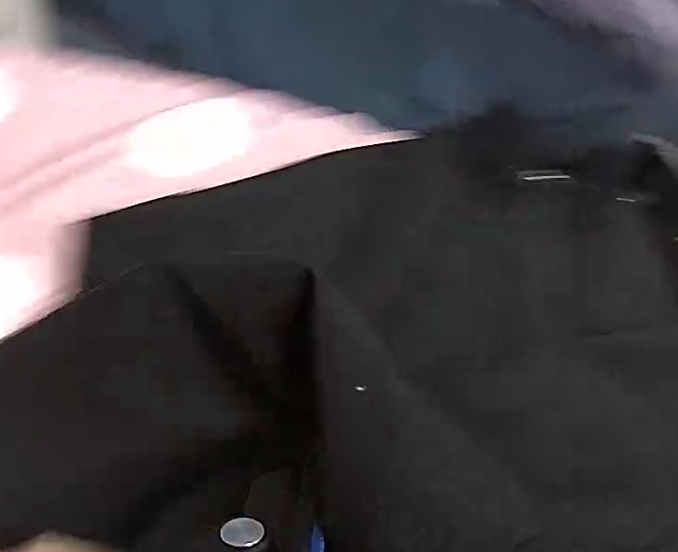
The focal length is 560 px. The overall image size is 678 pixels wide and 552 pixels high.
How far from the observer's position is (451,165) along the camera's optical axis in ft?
1.54

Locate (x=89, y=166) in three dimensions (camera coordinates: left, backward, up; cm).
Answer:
(18.4, -37.7, 8.0)

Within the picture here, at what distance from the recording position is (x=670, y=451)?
1.264 feet

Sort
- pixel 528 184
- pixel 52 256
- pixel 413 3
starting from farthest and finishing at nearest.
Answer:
pixel 413 3
pixel 528 184
pixel 52 256

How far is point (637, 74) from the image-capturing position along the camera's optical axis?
679mm

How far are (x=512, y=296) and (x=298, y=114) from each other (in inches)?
9.30

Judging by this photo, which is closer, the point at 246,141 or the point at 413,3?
the point at 246,141

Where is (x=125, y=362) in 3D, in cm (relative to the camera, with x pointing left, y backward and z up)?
(11.3, -27.7, -4.5)

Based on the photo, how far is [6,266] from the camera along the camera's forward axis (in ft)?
1.06

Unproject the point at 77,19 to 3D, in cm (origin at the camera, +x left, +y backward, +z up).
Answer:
(59.3, -106.0, 57.1)

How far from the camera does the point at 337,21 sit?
0.81m

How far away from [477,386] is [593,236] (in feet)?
0.69

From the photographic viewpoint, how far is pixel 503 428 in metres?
0.36

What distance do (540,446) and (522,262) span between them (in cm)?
15.3

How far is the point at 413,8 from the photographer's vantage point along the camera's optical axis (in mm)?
739

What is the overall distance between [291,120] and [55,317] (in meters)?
0.26

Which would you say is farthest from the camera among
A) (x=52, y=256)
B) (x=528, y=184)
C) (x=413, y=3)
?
(x=413, y=3)

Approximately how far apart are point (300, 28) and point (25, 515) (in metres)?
0.82

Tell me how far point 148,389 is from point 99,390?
0.03 metres

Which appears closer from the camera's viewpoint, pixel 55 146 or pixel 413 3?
pixel 55 146

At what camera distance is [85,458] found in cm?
25.5

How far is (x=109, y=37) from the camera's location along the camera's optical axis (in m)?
1.07
